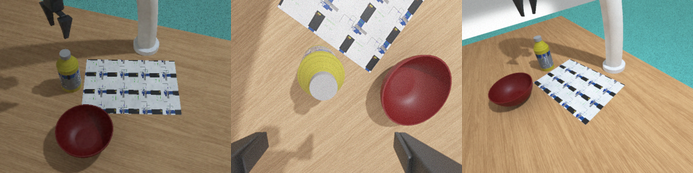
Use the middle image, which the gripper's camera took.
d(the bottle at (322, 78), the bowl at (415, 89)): 27.6 centimeters
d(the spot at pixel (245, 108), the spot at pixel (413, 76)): 36.4 centimeters
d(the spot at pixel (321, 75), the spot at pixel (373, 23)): 19.0 centimeters
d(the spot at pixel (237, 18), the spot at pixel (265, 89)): 12.9 centimeters
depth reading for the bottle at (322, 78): 15.8 centimeters
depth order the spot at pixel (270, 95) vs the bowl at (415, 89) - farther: the bowl at (415, 89)
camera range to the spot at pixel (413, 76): 34.5 centimeters
